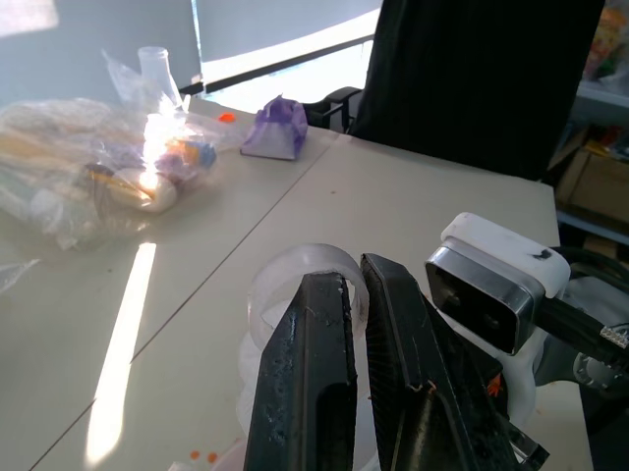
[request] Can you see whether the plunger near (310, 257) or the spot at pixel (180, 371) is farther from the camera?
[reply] the spot at pixel (180, 371)
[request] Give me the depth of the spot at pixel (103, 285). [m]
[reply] about 0.414m
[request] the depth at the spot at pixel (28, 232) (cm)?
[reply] about 46.4cm
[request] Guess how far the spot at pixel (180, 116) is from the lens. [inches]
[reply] about 23.8in
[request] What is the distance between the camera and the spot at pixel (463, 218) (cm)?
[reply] about 15.4cm
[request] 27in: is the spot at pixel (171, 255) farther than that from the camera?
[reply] no
